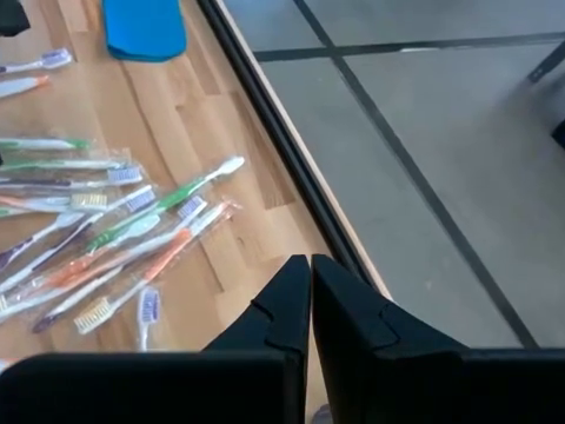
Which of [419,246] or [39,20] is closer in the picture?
[39,20]

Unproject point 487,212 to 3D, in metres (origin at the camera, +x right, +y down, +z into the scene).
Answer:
(0.974, 0.003, 1.816)

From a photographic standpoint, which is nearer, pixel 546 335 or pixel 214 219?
pixel 214 219

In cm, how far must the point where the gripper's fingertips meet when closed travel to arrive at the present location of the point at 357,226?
145.3

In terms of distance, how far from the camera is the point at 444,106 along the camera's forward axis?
2.12 meters

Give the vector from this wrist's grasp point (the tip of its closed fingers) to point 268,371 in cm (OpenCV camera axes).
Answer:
(-1.1, -0.3, -7.4)

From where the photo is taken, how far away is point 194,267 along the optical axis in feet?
1.21

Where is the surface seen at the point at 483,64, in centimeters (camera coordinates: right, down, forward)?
(129.6, -95.3, 246.1)

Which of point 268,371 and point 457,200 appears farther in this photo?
point 457,200

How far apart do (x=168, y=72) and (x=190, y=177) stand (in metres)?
0.16

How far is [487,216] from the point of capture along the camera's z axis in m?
1.80

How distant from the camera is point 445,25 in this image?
256.2cm

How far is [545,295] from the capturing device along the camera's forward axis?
5.489 ft

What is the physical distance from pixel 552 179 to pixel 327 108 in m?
1.34

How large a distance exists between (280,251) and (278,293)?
32.8 cm

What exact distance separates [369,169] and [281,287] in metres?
1.69

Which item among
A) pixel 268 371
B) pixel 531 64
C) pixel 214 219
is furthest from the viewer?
pixel 531 64

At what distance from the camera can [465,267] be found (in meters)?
1.60

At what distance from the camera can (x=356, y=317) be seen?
6.9cm

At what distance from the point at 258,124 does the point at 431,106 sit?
1.86 metres

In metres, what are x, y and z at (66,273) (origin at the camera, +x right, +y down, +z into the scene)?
(-0.182, 0.052, 0.322)

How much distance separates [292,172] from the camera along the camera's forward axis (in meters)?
0.46

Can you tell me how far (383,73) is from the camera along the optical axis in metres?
2.09

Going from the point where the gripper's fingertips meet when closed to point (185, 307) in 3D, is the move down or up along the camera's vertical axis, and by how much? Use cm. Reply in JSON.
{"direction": "down", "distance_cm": 6.9}

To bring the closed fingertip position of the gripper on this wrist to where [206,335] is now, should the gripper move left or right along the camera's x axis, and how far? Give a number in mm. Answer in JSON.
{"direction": "left", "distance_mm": 78}

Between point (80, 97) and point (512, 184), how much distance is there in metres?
2.10

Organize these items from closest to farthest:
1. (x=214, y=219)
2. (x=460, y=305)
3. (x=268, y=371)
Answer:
(x=268, y=371) → (x=214, y=219) → (x=460, y=305)
